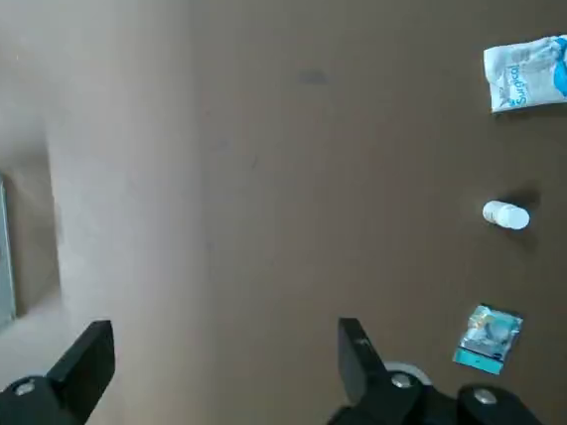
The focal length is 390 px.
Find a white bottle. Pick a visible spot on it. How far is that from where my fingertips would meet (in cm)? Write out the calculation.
Where the fingertips would meet: at (229, 323), depth ≈ 15.6 cm
White bottle: at (505, 214), depth ≈ 52.4 cm
Ahead = object depth - fingertip depth = 52.4 - 15.6 = 36.8 cm
Right of the fingertips ≈ 35.9 cm
Down from the fingertips ≈ -1.8 cm
Distance = sqrt(ahead^2 + right^2 + down^2) = sqrt(36.8^2 + 35.9^2 + (-1.8)^2) = 51.4 cm
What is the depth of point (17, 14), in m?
0.560
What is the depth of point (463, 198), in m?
0.569
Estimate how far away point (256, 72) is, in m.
0.557
